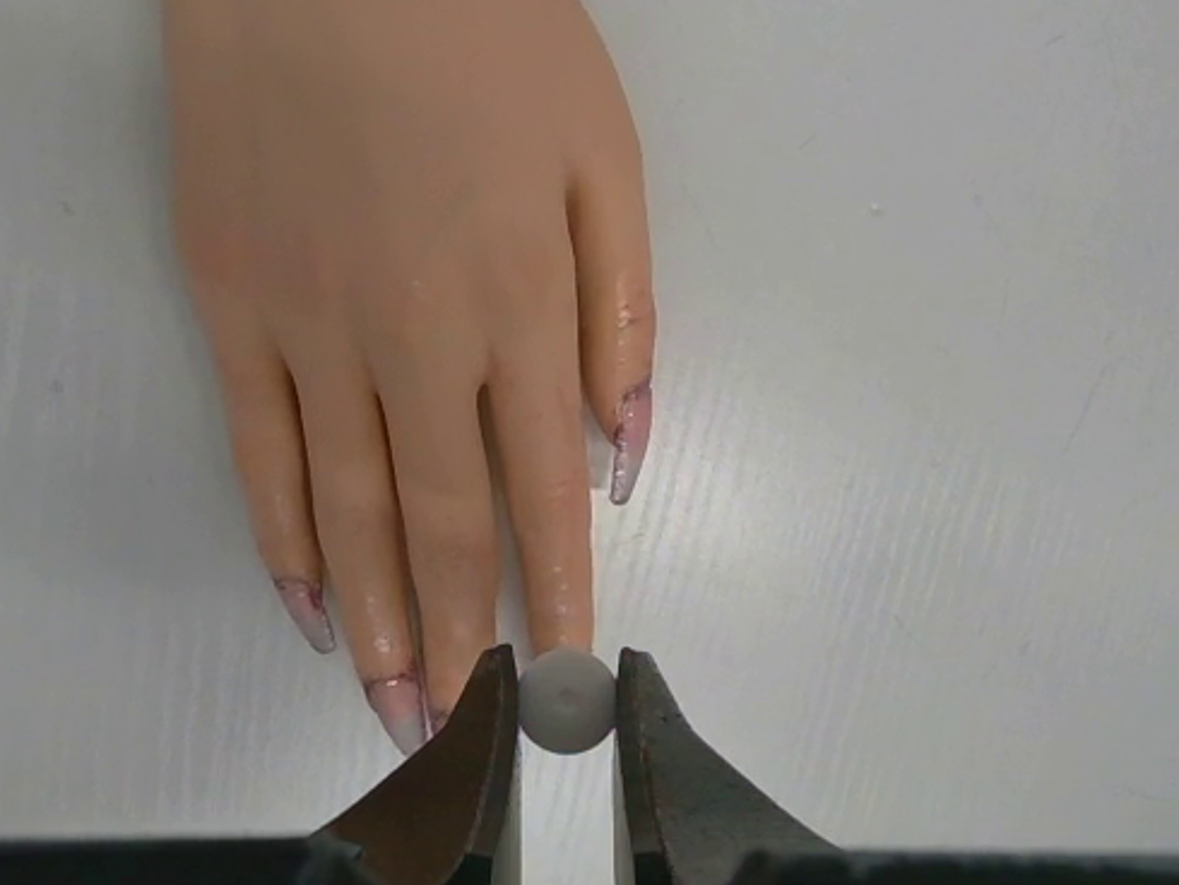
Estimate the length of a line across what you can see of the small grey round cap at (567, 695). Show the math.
Physical size ~ 1.5 cm
Edge pixels: (567, 648), (567, 753)
Size in the image = 753 - 648 = 105 px
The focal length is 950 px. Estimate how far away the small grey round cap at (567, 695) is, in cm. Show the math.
Depth = focal length * physical size / size in the image = 950 * 1.5 / 105 = 13.6 cm
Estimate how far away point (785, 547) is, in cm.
22.3
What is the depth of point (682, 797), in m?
0.089
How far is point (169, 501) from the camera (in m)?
0.187
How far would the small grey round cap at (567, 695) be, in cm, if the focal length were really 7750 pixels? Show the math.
Depth = focal length * physical size / size in the image = 7750 * 1.5 / 105 = 110.7 cm
